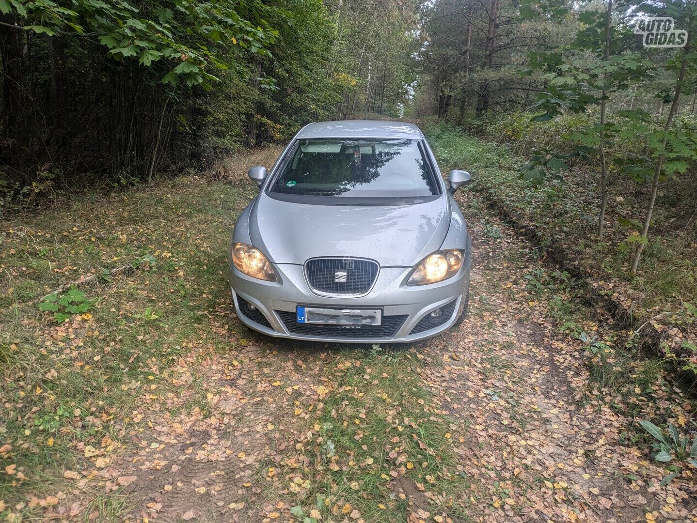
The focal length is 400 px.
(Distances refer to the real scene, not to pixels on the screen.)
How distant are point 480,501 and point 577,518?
1.69 feet

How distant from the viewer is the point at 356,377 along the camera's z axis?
313 centimetres

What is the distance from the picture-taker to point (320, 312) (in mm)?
3004

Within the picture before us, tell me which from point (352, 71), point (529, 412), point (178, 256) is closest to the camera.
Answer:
point (529, 412)

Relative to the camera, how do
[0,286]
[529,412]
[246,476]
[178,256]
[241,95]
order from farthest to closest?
[241,95] → [178,256] → [0,286] → [529,412] → [246,476]

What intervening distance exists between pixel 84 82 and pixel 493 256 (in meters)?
7.01

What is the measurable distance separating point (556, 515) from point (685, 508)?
2.34ft

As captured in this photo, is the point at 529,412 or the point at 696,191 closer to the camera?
the point at 529,412

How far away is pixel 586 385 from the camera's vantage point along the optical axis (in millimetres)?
3270

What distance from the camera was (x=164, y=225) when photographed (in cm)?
579

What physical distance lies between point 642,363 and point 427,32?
70.3 ft

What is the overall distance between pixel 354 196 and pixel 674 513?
3033 mm

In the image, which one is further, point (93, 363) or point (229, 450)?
point (93, 363)

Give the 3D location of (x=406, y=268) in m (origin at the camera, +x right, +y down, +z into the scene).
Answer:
(0.43, 0.05, 3.03)

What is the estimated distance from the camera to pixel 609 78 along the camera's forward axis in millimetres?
4250

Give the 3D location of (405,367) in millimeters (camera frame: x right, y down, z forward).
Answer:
(469, 866, 3303)

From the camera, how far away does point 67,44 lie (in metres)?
6.30

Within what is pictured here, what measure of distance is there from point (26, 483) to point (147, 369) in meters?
1.09

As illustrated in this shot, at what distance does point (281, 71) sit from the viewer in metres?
13.8

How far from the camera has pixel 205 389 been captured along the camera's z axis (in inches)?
120

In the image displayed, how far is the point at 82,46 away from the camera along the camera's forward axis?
640 cm

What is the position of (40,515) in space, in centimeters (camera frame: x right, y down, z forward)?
(-152, 125, 199)
